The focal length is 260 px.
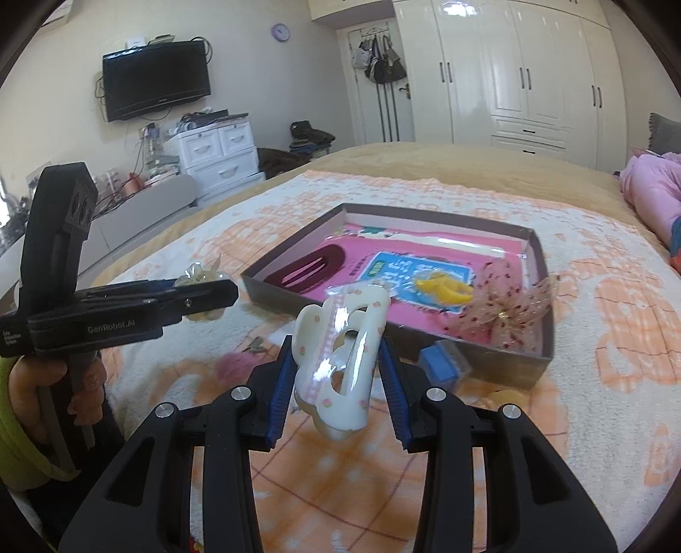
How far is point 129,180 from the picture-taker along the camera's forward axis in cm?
105.7

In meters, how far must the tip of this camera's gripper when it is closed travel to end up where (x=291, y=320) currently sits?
0.130

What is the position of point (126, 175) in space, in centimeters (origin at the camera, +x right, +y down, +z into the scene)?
(-126.7, -62.6, 108.2)

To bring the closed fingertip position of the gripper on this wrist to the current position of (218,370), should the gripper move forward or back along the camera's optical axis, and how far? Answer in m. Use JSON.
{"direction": "forward", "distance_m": 0.050}

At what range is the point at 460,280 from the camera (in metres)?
0.265

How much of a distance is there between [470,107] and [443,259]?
98.82 inches

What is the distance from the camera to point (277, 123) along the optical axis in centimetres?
204.7

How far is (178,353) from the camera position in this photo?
0.738 feet

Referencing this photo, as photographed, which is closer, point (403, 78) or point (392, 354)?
point (392, 354)

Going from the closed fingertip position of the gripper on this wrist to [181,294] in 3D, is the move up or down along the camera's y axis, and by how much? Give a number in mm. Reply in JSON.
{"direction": "up", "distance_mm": 28}

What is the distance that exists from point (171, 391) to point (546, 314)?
334 millimetres

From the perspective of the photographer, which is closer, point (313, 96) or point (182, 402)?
point (182, 402)

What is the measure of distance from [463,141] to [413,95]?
682 mm

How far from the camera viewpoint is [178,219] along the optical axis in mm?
1161

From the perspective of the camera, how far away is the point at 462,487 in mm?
39

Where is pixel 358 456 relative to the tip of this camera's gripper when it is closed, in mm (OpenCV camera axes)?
(11, 73, 6)

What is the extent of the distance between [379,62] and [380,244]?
322.5 cm

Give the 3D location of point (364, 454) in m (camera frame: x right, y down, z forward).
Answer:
(0.016, 0.109, 0.136)

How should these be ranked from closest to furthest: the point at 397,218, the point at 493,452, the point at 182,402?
1. the point at 493,452
2. the point at 182,402
3. the point at 397,218

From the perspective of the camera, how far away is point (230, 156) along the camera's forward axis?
1423 millimetres

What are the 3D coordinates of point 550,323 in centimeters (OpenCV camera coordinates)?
(16.6, 3.5, 15.2)

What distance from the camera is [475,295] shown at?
210 mm

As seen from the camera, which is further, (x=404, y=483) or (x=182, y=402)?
(x=182, y=402)

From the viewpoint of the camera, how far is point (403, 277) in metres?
0.283

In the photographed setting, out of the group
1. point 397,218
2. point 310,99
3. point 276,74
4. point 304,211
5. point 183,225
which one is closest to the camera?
point 397,218

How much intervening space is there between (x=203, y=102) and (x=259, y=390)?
81.62 inches

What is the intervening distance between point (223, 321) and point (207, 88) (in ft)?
6.166
